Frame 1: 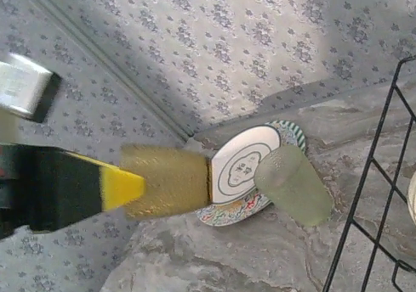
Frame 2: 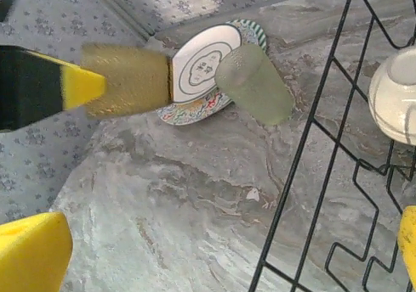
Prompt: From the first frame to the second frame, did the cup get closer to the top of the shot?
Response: yes

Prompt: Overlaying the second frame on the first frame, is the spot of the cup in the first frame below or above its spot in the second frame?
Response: below

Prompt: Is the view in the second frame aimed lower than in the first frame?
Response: yes

